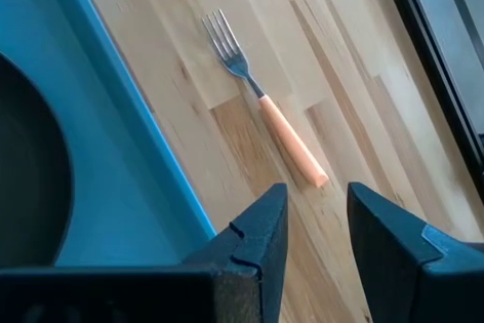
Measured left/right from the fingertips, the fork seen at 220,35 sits 0.08 m to the left.
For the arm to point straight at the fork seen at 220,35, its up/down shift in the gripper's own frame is 0.04 m up.
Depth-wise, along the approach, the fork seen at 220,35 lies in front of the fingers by 0.25 m.
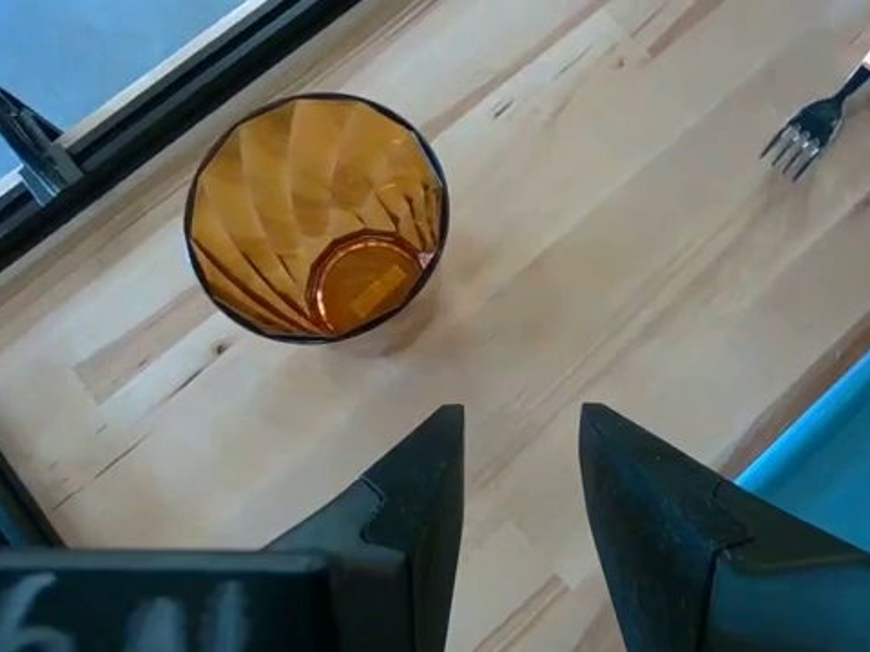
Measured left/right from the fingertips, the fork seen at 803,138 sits 0.17 m to the right.
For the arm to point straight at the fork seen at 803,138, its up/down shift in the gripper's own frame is 0.05 m up.
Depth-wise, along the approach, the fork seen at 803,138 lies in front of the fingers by 0.24 m.
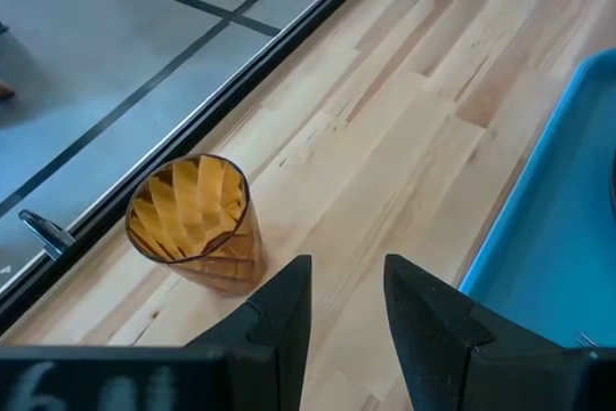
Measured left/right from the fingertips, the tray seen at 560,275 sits 0.20 m to the right.
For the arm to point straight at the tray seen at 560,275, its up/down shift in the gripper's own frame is 0.11 m down.
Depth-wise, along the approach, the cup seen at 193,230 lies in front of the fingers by 0.21 m.
